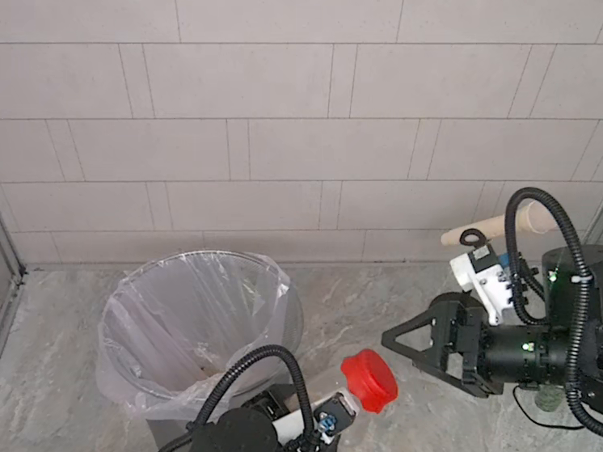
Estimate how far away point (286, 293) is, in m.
0.816
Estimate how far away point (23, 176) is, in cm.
110.0
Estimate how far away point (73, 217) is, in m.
1.165
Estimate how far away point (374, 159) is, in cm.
108.3
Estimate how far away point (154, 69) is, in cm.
94.9
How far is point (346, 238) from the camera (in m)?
1.219
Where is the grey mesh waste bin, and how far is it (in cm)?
(171, 327), 89.5 cm
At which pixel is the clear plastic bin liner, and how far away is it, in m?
(170, 327), 0.889 m
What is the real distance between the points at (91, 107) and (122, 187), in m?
0.170
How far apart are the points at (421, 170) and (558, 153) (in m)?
0.241
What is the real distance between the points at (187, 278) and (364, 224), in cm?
46.8
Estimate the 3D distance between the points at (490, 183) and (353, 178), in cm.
25.8
